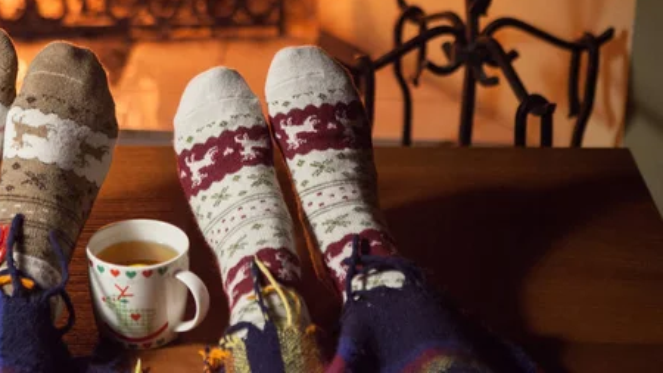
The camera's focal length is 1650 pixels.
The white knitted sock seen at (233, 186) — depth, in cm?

142 cm

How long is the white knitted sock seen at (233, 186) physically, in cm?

22 cm

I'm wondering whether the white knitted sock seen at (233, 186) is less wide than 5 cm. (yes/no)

No

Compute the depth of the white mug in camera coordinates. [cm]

127 cm

